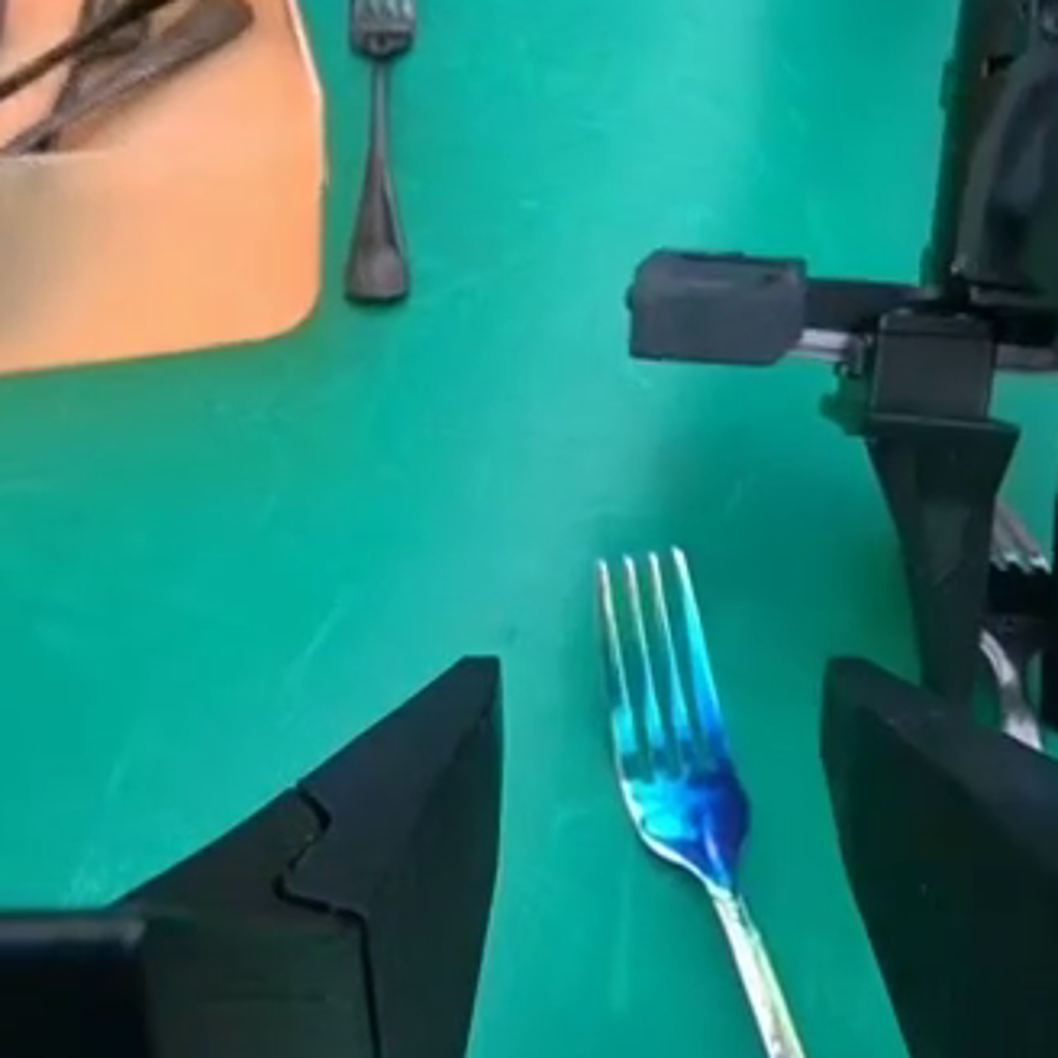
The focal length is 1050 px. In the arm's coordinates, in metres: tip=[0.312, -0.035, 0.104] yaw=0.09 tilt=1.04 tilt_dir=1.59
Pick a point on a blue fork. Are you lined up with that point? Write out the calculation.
Blue fork: at (682, 791)
Where the gripper would land if lowered vertically: (564, 998)
Gap right in the picture ≈ 0.025 m
Gap up in the picture ≈ 0.041 m
Picture right, in the arm's axes = (cos(yaw), sin(yaw)) = (cos(0.09), sin(0.09)) = (0.996, 0.090)
Picture up, in the arm's axes = (-sin(yaw), cos(yaw)) = (-0.090, 0.996)
Move = gap right × picture right + gap up × picture up = 0.025 × (0.996, 0.090) + 0.041 × (-0.090, 0.996) = (0.021, 0.043) m
New position = tip + move = (0.312, -0.035) + (0.021, 0.043) = (0.333, 0.008) m
Length of the move = √(0.021² + 0.043²) = 0.048 m
Lined up (within 0.02 m)? 0.048 ≥ 0.02, so no
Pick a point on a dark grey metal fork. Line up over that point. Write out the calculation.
Dark grey metal fork: at (375, 30)
Where the gripper would land if lowered vertically: (564, 998)
Gap right in the picture ≈ -0.072 m
Gap up in the picture ≈ 0.337 m
Picture right, in the arm's axes = (cos(yaw), sin(yaw)) = (cos(0.09), sin(0.09)) = (0.996, 0.090)
Picture up, in the arm's axes = (-sin(yaw), cos(yaw)) = (-0.090, 0.996)
Move = gap right × picture right + gap up × picture up = -0.072 × (0.996, 0.090) + 0.337 × (-0.090, 0.996) = (-0.102, 0.329) m
New position = tip + move = (0.312, -0.035) + (-0.102, 0.329) = (0.210, 0.294) m
Length of the move = √((-0.102)² + 0.329²) = 0.344 m
Lined up before the move (within 0.02 m)? 0.344 ≥ 0.02, so no
